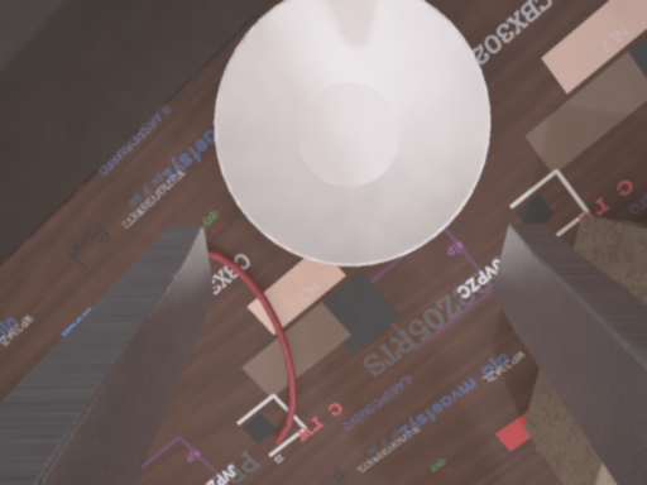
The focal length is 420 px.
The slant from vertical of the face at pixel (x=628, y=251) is 0 deg.
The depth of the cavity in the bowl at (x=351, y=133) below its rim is 0.03 m.
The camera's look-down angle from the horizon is 78 deg.
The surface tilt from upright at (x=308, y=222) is 48 deg.
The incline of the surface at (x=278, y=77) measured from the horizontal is 41 deg.
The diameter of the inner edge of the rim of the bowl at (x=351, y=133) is 0.13 m.
